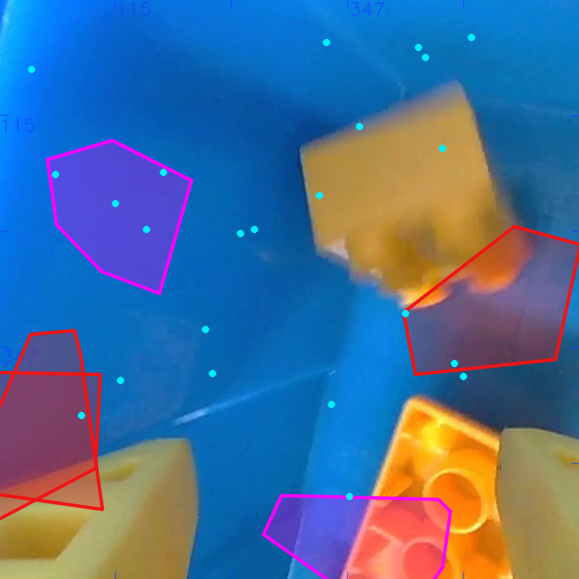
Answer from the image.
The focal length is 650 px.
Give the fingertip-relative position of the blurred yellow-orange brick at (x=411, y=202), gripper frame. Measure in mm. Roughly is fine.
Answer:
right by 13, up by 24, forward by 40
